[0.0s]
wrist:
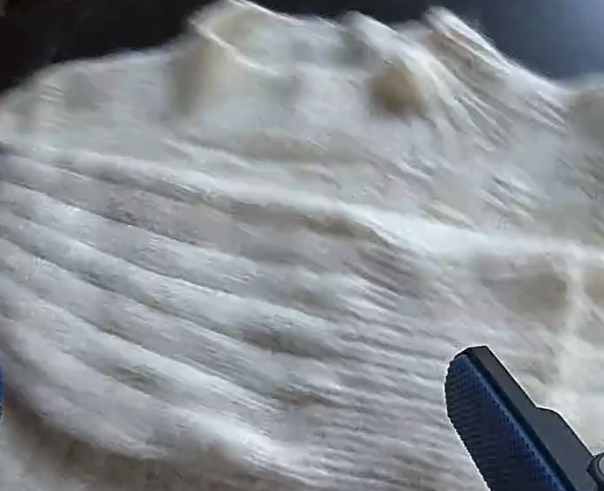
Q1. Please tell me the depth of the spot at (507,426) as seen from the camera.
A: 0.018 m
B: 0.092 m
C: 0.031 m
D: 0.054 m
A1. B

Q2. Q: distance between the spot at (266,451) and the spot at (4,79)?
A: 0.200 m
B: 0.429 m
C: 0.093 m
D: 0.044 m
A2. B

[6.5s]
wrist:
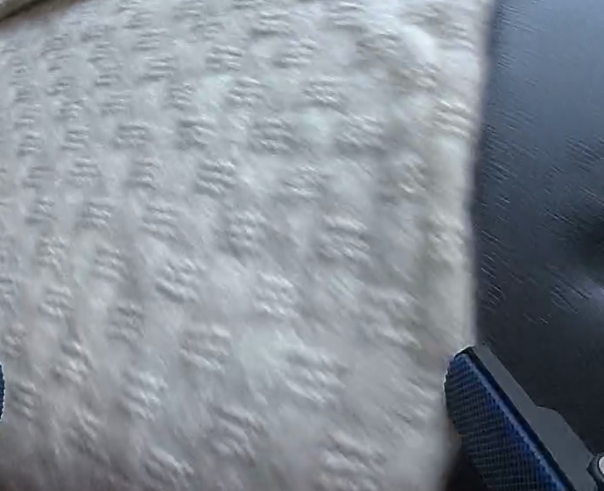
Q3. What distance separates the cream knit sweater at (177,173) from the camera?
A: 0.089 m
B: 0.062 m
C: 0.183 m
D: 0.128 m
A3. C

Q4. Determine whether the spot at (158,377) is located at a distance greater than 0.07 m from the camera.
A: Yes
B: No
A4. A

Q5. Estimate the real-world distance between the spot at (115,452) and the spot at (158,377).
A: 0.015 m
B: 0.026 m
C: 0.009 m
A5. B

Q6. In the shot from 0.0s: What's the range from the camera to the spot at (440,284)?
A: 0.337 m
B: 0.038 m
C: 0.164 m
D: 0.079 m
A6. C

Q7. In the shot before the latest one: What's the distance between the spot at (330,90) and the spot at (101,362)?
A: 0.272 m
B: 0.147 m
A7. B

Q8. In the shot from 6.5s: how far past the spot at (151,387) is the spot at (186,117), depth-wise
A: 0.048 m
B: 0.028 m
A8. A

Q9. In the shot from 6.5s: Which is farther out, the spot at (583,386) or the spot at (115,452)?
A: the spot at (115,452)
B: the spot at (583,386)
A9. A

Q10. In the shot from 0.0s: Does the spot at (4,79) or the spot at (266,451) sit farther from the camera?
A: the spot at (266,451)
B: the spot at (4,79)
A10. B

